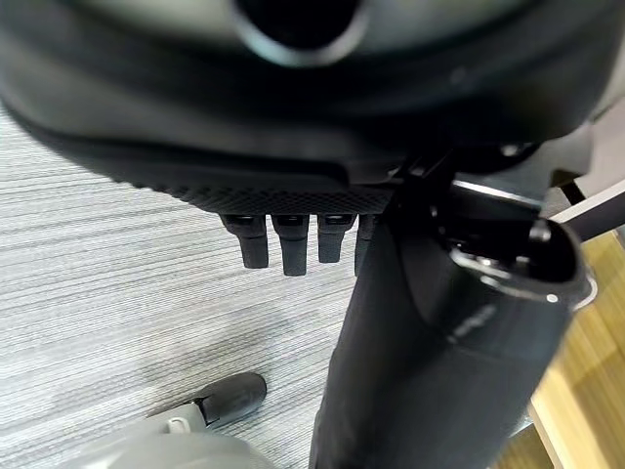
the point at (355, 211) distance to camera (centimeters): 8.8
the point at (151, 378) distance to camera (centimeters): 49.7
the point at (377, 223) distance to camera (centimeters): 7.3
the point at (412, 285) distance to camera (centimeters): 6.2
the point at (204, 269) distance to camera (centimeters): 55.8
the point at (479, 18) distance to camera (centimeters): 4.1
